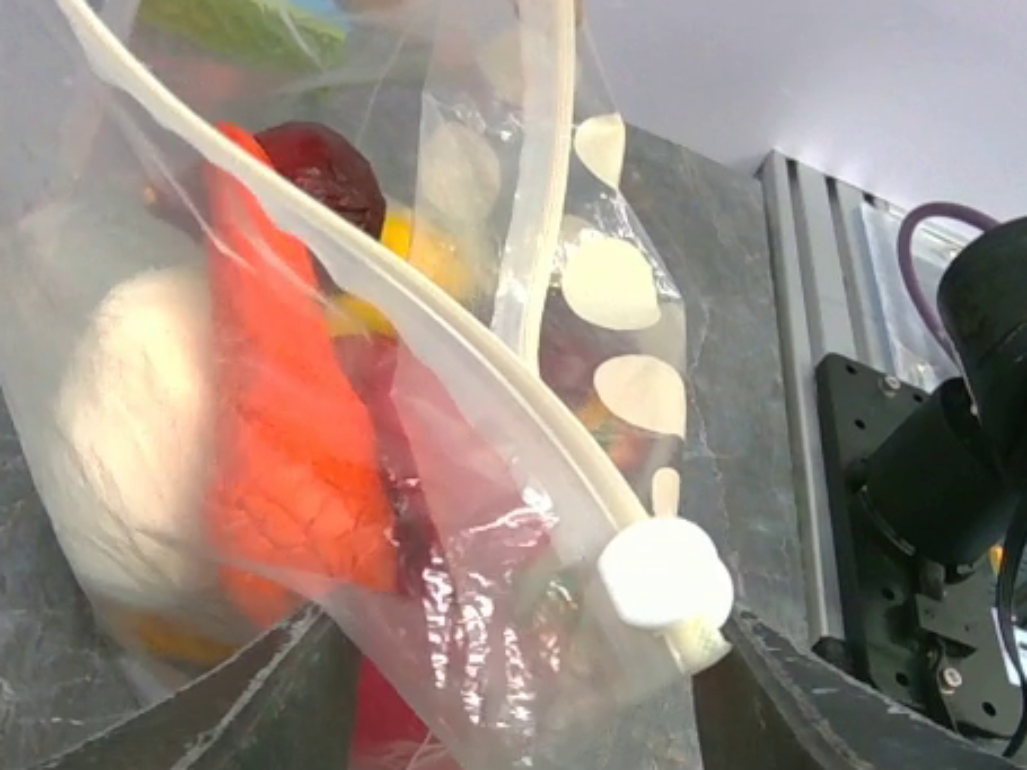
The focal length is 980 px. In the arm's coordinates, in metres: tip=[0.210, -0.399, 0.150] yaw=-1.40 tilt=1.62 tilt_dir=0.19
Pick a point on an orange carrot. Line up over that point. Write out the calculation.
Orange carrot: pixel (294, 504)
Where the gripper would land: (526, 607)
Offset right in the image ≈ -0.037 m
Offset up in the image ≈ 0.014 m
Image right, in the arm's axes = (cos(yaw), sin(yaw)) = (cos(-1.40), sin(-1.40)) = (0.170, -0.985)
Image up, in the arm's axes = (-sin(yaw), cos(yaw)) = (0.985, 0.170)
Move = offset right * image right + offset up * image up = -0.037 * (0.170, -0.985) + 0.014 * (0.985, 0.170) = (0.007, 0.039) m
New position = tip + move = (0.210, -0.399) + (0.007, 0.039) = (0.217, -0.360) m
Length of the move = sqrt(0.007^2 + 0.039^2) = 0.040 m
Lined up to begin with (within 0.02 m)? 0.040 >= 0.02, so no
